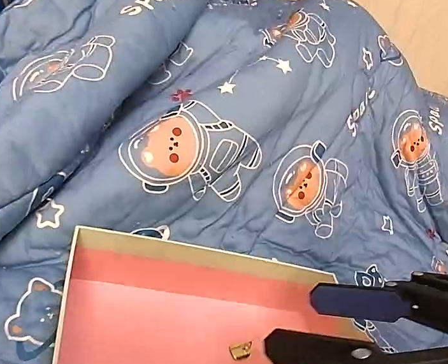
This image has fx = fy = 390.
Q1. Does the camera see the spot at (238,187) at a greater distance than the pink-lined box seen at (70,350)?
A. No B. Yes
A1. B. Yes

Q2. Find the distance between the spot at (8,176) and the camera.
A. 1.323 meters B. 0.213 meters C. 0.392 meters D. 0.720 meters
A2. B. 0.213 meters

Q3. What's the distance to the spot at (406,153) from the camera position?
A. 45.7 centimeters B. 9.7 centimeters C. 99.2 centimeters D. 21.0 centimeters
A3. A. 45.7 centimeters

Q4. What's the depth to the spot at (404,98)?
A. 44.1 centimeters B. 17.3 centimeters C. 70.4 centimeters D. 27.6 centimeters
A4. A. 44.1 centimeters

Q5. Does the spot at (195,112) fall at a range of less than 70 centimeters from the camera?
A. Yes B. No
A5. A. Yes

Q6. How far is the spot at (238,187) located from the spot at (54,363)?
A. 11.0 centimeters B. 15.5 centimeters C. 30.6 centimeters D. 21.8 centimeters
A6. D. 21.8 centimeters

